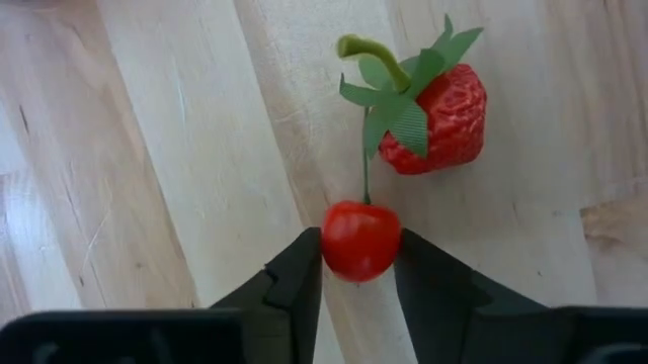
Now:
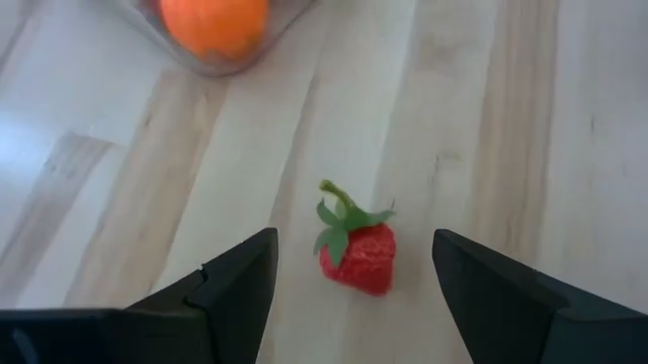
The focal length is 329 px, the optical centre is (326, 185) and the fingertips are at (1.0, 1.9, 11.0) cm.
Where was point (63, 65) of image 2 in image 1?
out of view
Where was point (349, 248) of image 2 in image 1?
[430, 120]
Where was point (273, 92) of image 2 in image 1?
out of view
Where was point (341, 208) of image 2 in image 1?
[381, 73]
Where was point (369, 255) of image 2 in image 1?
[461, 113]
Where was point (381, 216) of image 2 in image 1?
[457, 48]
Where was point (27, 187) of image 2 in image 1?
out of view
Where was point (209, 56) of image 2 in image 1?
out of view
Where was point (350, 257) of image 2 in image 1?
[436, 130]
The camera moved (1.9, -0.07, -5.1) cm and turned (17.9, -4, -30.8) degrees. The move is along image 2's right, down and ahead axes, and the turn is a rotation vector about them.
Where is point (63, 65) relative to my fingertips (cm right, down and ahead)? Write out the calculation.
Same point in image 1: out of view, so can't triangulate
Depth ~ 19.4 cm
Right of the camera ~ -15.8 cm
Down from the camera ~ -7.2 cm
From the fingertips = (right, down, depth) - fingertips = (-15.8, -7.2, 19.4) - (1.0, 1.9, 11.0) = (-16.8, -9.1, 8.4) cm
Would the fingertips close on that exact spot? no
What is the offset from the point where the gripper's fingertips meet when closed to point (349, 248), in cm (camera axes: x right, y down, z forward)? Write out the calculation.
Same point in image 1: (430, 120)
Lens distortion: small
With the camera's turn undone = (430, 120) rotated by (-17.9, 4, 30.8) degrees = (448, 290)
Parallax in x = 448 - 349 = 99 px
Pixels from centre = 448 - 326 = 122 px
Depth = (focal length * move right - pixels from centre * move ahead) / parallax = (329 * 1.9 - 122 * (-5.1)) / 99 = (625.1 - (-622.2)) / 99 = 1247.3 / 99 = 12.6 cm
Right of the camera = (x - centre x) * depth / focal length = (349 - 326) * 12.6 / 329 = 0.9 cm
Down from the camera = (y - centre y) * depth / focal length = (248 - 185) * 12.6 / 329 = 2.4 cm
From the fingertips = (right, down, depth) - fingertips = (0.9, 2.4, 12.6) - (1.0, 1.9, 11.0) = (-0.1, 0.5, 1.6) cm
Would the fingertips close on that exact spot? maybe
